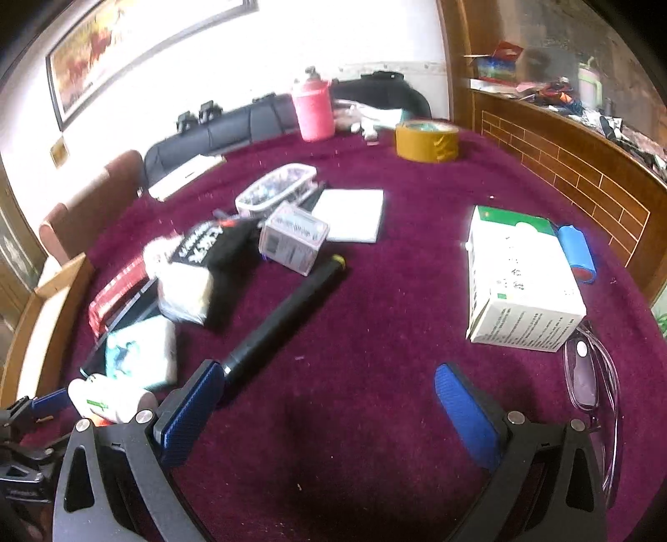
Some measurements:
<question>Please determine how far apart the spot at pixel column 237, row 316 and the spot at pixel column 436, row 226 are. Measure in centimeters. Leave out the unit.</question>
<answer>19.7</answer>
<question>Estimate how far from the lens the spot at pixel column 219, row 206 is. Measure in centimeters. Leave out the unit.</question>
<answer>35.4</answer>
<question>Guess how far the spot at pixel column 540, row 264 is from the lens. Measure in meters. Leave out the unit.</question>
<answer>0.121</answer>
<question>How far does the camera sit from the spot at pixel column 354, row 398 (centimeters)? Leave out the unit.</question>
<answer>13.5</answer>
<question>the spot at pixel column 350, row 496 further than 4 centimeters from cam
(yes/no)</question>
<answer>yes</answer>
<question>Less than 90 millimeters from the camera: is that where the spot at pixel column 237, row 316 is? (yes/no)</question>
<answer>no</answer>
